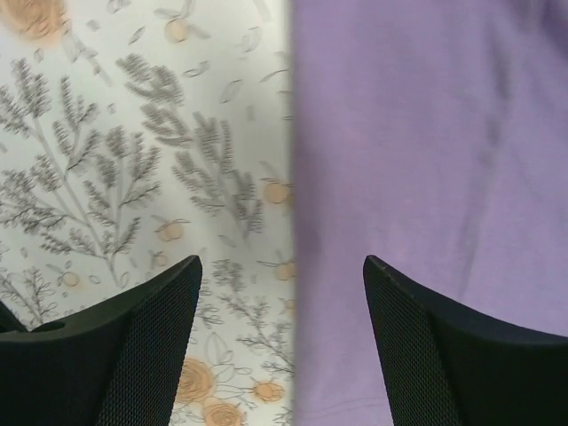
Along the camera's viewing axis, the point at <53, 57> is 15.7cm out.
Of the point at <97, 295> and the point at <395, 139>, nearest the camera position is the point at <395, 139>.
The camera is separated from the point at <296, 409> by 24.1cm.
